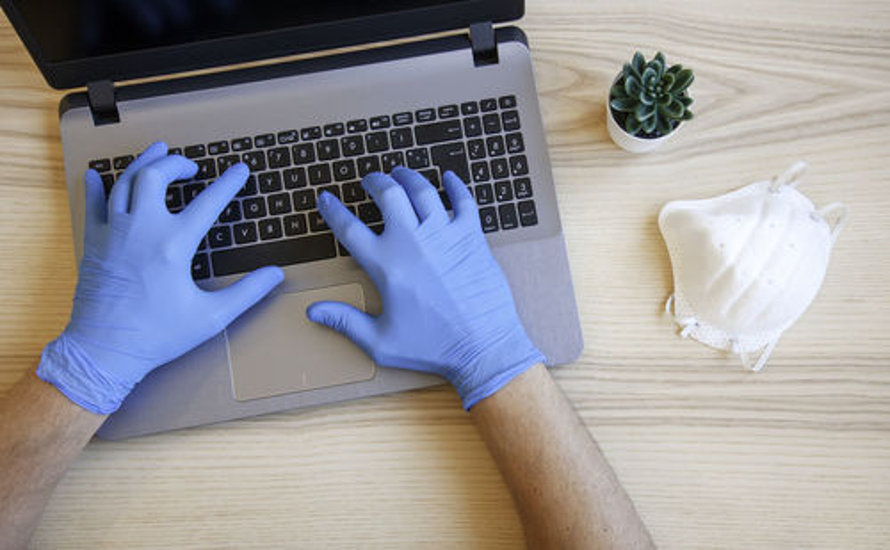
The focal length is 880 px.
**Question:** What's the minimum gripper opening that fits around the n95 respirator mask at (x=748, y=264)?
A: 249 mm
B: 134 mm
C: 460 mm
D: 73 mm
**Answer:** B

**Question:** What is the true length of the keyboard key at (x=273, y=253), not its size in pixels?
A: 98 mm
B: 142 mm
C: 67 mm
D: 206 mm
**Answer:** A

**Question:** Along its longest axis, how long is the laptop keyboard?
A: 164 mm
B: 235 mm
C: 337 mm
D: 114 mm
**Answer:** C

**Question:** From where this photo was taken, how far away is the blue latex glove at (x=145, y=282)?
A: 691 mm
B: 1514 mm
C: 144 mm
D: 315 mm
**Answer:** A

